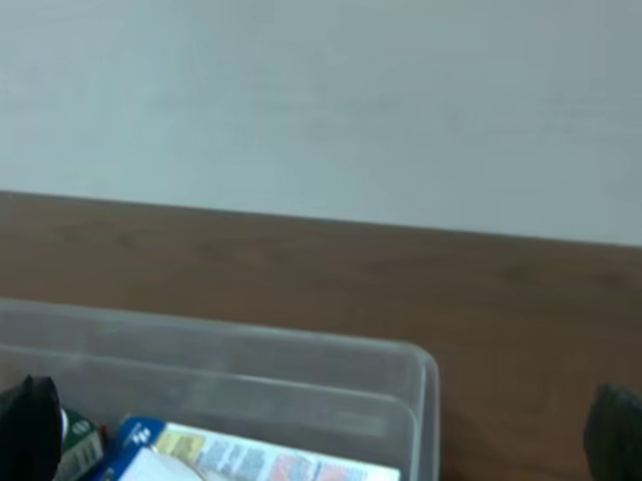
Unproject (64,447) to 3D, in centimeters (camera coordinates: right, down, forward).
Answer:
(-12.8, 10.4, 26.8)

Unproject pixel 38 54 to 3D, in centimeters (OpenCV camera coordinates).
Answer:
(-36.2, -23.8, 67.4)

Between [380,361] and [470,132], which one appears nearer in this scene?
[380,361]

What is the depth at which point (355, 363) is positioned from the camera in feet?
0.924

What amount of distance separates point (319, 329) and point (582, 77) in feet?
1.110

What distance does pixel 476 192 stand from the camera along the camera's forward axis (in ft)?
1.884

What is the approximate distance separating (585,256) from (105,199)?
615mm

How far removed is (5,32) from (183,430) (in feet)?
2.028

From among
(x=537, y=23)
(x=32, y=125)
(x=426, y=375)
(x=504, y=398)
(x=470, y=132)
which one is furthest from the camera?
(x=32, y=125)

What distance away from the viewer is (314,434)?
30.6 centimetres

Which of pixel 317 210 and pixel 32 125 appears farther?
pixel 32 125

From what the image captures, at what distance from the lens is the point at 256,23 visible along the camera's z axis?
22.43 inches

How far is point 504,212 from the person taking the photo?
22.61 inches

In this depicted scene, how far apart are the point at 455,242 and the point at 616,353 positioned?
0.696 ft

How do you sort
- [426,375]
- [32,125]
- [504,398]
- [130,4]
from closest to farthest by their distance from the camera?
[426,375], [504,398], [130,4], [32,125]

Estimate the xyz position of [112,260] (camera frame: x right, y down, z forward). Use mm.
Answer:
(-228, 21, 583)

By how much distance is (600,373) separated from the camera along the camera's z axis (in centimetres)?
38.0

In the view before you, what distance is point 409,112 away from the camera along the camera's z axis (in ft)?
1.835

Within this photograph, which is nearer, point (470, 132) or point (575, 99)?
point (575, 99)

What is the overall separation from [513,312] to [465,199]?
166 mm

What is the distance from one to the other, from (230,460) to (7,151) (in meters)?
0.674

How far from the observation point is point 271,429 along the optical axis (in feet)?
1.025

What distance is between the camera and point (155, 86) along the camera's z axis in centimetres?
64.3
